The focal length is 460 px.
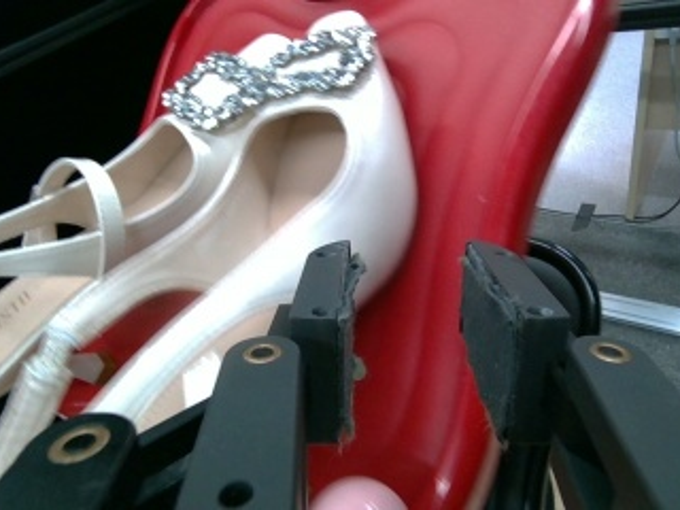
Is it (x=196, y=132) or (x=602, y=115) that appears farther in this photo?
(x=602, y=115)

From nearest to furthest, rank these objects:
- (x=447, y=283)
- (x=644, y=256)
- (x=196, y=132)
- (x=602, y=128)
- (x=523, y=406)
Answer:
1. (x=523, y=406)
2. (x=447, y=283)
3. (x=196, y=132)
4. (x=644, y=256)
5. (x=602, y=128)

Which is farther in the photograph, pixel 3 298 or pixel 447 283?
pixel 3 298

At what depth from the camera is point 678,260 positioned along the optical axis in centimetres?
128.8

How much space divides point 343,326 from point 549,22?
164 mm

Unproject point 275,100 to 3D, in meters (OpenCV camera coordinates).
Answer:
(-0.028, -0.069, 0.207)

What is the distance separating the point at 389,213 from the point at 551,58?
3.27 inches

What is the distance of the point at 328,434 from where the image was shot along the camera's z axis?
0.078 m

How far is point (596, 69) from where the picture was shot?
16.5 cm

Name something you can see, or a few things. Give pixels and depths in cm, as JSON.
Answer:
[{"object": "jewelled sandal", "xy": [273, 181], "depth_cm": 22.0}]

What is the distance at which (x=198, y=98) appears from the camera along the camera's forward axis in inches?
8.77

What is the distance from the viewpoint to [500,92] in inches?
7.04

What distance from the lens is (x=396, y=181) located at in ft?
0.575

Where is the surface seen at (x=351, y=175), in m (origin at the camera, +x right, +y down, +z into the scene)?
(0.005, -0.030, 0.171)

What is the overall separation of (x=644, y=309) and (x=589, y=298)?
1.125 metres

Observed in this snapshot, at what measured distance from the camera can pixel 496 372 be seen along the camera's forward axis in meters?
0.084

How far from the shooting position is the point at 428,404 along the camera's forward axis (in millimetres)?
162

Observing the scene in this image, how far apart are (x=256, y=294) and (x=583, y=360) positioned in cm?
12.4
